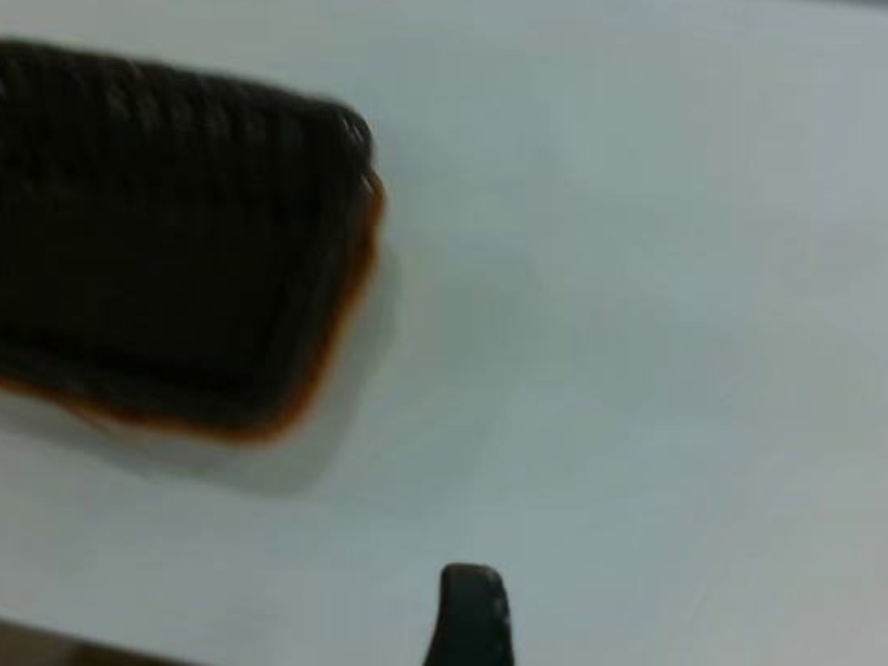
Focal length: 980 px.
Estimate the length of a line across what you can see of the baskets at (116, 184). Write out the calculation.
Actual size ≈ 20.0 cm
Edge pixels: (75, 397), (140, 61)
Apparent size = sqrt((140 - 75)^2 + (397 - 61)^2) = 342 px
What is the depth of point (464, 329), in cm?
62.1
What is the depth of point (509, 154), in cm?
66.8
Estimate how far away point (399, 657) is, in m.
0.545
